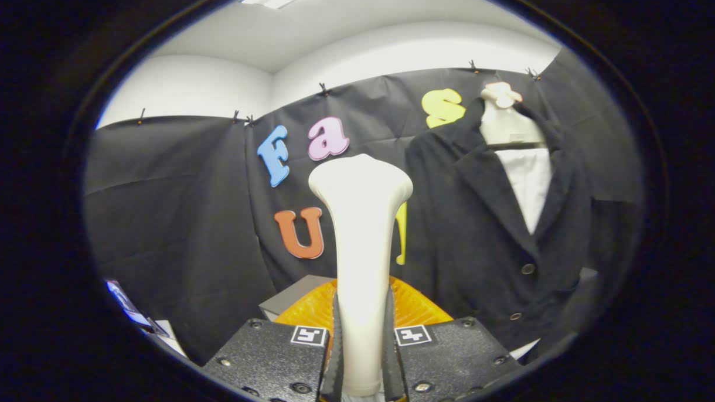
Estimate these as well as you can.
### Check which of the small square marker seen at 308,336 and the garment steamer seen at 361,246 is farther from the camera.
The garment steamer.

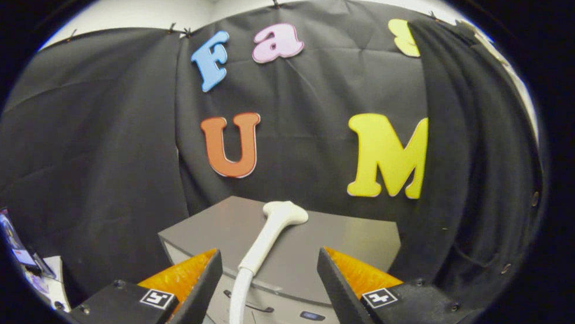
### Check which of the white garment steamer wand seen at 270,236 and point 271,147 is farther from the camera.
Point 271,147.

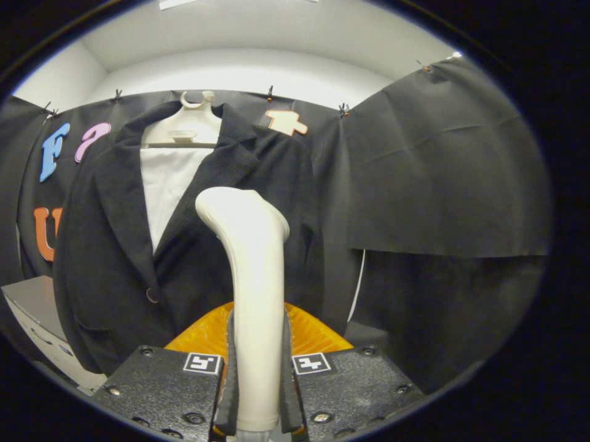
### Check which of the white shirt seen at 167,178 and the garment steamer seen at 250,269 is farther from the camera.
The white shirt.

